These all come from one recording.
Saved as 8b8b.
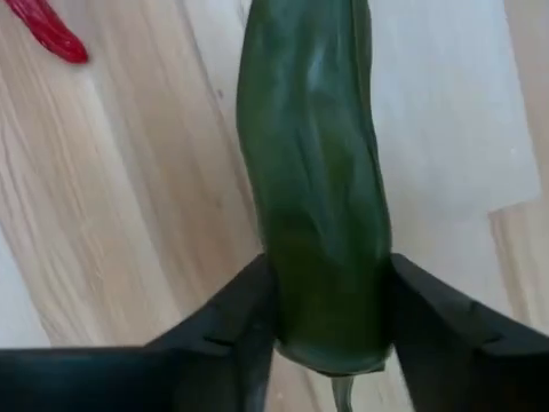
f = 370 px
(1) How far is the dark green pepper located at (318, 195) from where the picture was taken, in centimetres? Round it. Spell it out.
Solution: Nine centimetres
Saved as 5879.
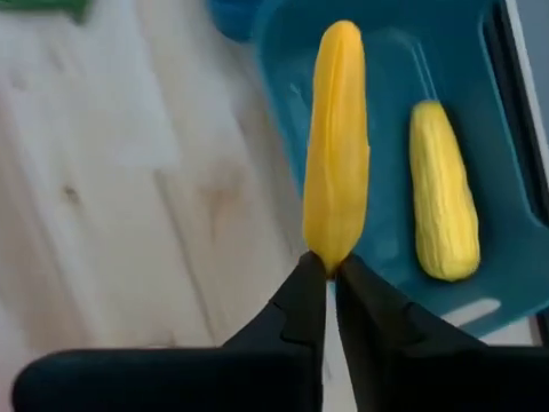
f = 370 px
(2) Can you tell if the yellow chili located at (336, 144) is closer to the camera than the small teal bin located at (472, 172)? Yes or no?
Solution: Yes
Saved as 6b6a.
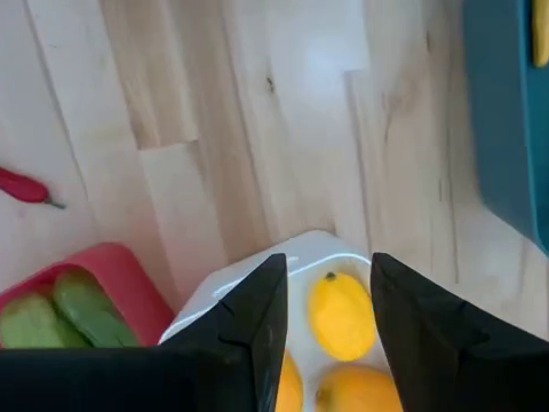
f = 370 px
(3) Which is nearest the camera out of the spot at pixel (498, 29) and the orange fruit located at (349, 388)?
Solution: The spot at pixel (498, 29)
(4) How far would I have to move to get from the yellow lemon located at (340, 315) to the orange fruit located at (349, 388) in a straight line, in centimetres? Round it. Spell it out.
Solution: Six centimetres
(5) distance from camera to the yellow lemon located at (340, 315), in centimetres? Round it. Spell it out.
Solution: Twenty-six centimetres
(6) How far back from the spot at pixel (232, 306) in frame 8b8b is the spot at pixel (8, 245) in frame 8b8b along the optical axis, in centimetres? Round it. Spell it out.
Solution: Five centimetres
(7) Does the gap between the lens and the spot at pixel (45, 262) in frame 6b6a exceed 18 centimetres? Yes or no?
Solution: Yes
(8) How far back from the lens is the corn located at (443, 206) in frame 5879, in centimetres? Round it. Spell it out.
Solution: Twenty-four centimetres
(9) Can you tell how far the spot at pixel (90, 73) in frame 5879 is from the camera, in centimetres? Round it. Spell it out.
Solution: Twenty-five centimetres
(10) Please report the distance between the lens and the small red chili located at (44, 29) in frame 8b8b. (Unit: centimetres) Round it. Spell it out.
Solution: Eleven centimetres
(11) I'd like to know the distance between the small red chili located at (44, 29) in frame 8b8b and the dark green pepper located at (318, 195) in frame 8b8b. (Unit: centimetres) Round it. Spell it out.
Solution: Ten centimetres
